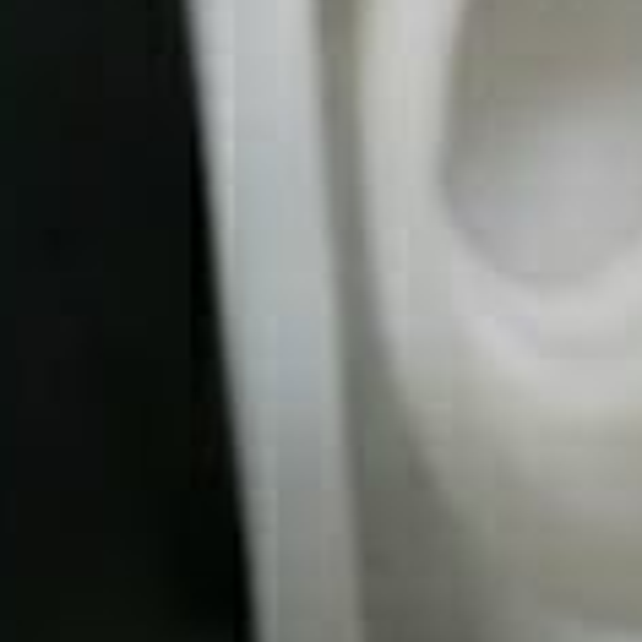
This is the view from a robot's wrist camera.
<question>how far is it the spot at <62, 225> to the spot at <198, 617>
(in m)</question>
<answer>approx. 0.026 meters</answer>
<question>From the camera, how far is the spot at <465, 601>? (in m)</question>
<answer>approx. 0.085 meters</answer>
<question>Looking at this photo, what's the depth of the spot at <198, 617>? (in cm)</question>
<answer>approx. 8.6 centimeters</answer>
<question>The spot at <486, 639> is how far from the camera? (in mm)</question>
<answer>approx. 86 millimeters</answer>
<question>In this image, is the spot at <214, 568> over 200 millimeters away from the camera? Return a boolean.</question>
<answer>false</answer>
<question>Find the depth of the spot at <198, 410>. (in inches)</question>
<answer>approx. 3.2 inches</answer>
